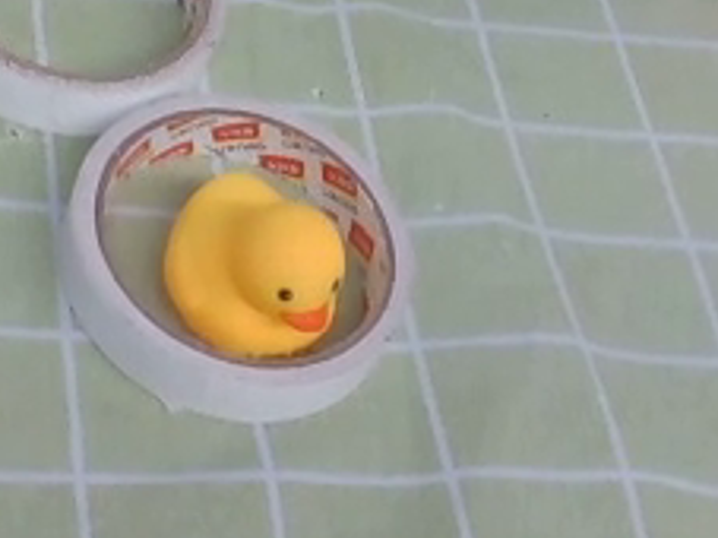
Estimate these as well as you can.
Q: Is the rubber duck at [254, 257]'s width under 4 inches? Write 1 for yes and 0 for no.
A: 1
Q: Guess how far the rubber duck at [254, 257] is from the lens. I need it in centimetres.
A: 48.3 centimetres from the camera.
